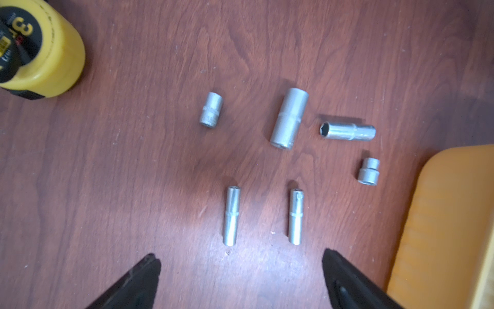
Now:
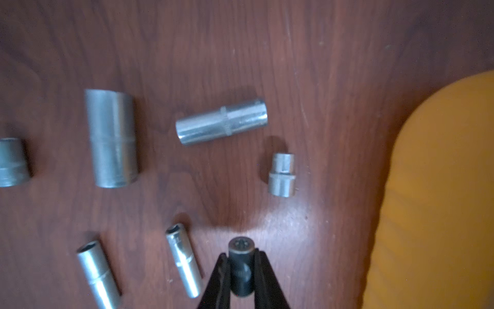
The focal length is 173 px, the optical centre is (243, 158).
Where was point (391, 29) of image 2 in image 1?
[426, 114]
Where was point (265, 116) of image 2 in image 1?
[373, 136]
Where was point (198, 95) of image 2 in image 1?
[332, 112]
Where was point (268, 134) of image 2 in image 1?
[361, 147]
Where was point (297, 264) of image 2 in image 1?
[357, 239]
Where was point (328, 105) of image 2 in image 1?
[393, 141]
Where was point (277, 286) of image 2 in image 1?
on the gripper
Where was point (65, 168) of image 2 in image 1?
[237, 128]
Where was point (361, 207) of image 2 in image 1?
[399, 208]
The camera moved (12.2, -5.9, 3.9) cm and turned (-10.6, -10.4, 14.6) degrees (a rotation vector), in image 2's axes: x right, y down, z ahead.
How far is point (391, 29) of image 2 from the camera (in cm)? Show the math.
In image 1: (426, 114)
Lens distortion: small, but non-square pixels can throw off triangulation
Depth by eye ≈ 9.3 cm
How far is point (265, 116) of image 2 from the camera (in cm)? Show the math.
In image 1: (373, 136)
Lens distortion: small
Corrected for the turn = (373, 136) rotated by (10.6, 10.4, -14.6) degrees = (425, 49)
Shift in x = 425 - 265 = 160 px
Pixels from centre = 425 - 243 = 182 px
Depth = (focal length × move right - pixels from centre × move ahead) / shift = (173 × 12.2 - 182 × 3.9) / 160 = (2110.6 - 709.8) / 160 = 1400.8 / 160 = 8.8 cm
